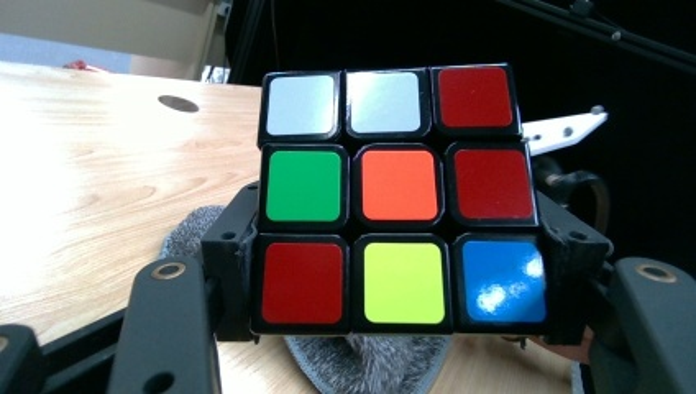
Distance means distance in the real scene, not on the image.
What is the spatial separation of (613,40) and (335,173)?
3.836 feet

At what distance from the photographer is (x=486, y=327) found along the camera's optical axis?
0.07 m

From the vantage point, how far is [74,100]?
1.162 ft

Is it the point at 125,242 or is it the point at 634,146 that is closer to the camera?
the point at 125,242

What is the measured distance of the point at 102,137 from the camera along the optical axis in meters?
0.32

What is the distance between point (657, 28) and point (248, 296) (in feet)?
4.03

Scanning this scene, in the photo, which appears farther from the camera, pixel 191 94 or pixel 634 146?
pixel 634 146

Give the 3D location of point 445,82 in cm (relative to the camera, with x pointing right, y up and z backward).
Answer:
(2.4, 2.8, -8.6)

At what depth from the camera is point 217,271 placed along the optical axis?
75 mm

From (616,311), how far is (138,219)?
0.27m

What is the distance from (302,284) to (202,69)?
6.579 feet

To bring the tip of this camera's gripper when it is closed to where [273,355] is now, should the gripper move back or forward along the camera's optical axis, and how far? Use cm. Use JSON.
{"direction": "forward", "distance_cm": 9.3}

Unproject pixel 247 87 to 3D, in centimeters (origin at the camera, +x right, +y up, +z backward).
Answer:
(-17.8, 19.4, -63.0)

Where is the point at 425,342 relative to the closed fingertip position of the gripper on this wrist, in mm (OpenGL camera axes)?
(39, -89, -112)

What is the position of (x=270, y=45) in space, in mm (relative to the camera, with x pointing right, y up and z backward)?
(-315, 616, -1439)

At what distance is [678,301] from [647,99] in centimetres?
117.7

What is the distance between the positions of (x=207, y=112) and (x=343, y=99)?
1.421ft

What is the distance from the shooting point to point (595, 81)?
3.211ft

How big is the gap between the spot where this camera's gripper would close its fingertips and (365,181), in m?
0.03

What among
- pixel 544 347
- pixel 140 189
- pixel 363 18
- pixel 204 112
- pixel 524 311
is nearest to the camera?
pixel 524 311

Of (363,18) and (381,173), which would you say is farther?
(363,18)

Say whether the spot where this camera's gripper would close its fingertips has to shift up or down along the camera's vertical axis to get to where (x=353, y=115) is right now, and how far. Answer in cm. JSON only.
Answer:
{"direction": "up", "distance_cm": 2.2}

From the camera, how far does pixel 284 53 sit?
1.45 meters

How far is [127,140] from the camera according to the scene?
333 millimetres

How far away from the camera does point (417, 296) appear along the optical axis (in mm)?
75

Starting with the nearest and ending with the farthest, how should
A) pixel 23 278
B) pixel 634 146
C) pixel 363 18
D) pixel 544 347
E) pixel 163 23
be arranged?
pixel 23 278
pixel 544 347
pixel 634 146
pixel 363 18
pixel 163 23

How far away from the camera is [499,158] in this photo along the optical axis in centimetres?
8.1
